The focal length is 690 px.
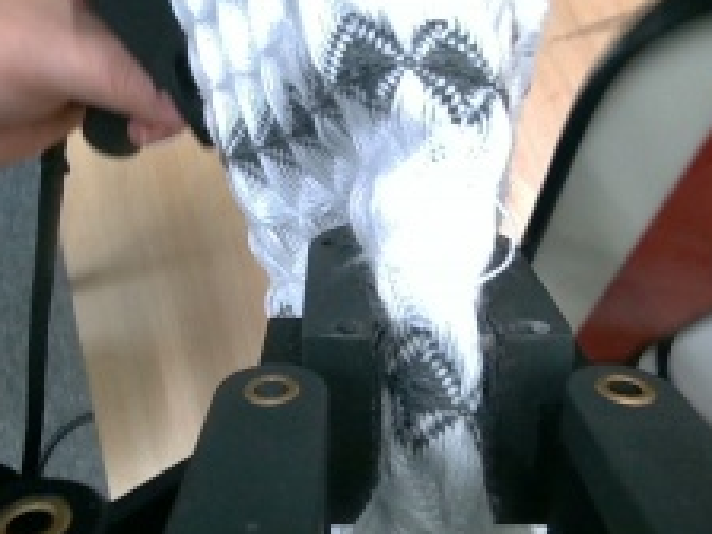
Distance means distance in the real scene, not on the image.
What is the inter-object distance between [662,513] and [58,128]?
23.7 centimetres

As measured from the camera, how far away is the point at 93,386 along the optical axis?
36.7 centimetres

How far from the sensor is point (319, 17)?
0.081 meters

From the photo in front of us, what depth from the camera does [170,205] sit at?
400mm

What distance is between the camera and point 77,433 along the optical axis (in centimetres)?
102.0

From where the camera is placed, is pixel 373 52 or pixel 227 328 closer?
pixel 373 52

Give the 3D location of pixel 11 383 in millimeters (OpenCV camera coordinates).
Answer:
(-547, 184, 1088)

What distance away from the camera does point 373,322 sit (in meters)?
0.082

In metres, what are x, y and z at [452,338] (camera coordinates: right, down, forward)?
(0.011, 0.008, 0.079)

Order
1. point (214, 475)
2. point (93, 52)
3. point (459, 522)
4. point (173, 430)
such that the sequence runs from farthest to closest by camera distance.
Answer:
point (173, 430) → point (93, 52) → point (459, 522) → point (214, 475)

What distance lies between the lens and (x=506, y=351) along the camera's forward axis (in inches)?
3.04

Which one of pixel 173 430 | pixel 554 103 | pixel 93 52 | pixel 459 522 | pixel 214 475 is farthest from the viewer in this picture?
pixel 554 103

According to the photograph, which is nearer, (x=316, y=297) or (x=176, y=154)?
(x=316, y=297)

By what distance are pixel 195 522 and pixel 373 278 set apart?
0.040 metres

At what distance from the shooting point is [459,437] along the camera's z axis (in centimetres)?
8.0

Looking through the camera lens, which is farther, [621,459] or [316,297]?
[316,297]

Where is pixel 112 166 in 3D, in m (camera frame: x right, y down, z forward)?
(-0.148, -0.061, 0.415)

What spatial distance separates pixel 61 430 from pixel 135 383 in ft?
2.444

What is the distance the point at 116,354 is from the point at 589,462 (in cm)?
34.2

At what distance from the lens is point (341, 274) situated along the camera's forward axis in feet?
0.296

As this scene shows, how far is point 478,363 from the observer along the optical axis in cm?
8.0

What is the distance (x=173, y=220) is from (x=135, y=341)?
0.072 meters

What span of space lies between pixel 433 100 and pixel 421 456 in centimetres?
4.2
